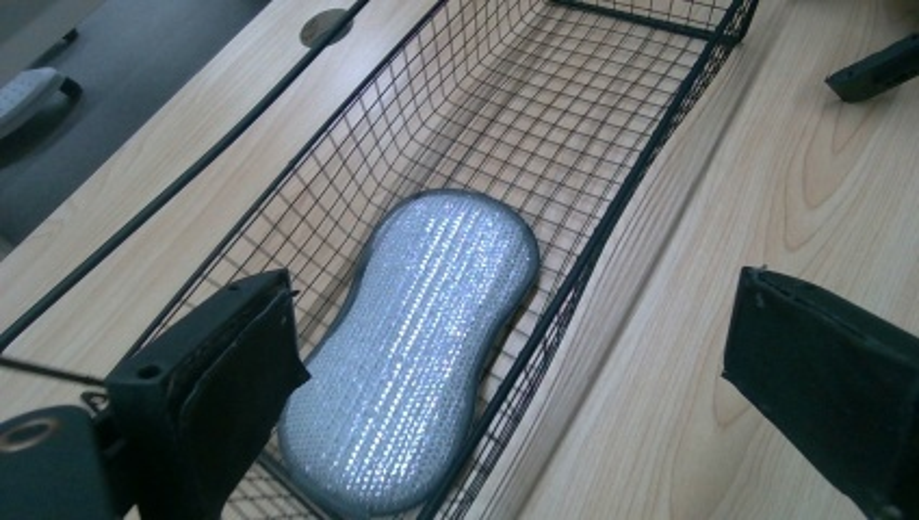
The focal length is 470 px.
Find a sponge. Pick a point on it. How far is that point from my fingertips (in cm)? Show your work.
Where the fingertips would meet: pixel (499, 291), depth ≈ 11.4 cm
Sponge: pixel (373, 423), depth ≈ 21.6 cm
Ahead = object depth - fingertip depth = 21.6 - 11.4 = 10.2 cm
Right of the fingertips ≈ -4.9 cm
Down from the fingertips ≈ 6.8 cm
Distance = sqrt(ahead^2 + right^2 + down^2) = sqrt(10.2^2 + (-4.9)^2 + 6.8^2) = 13.2 cm
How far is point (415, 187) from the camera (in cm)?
30.9
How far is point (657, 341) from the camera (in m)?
0.233
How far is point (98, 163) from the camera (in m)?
1.312
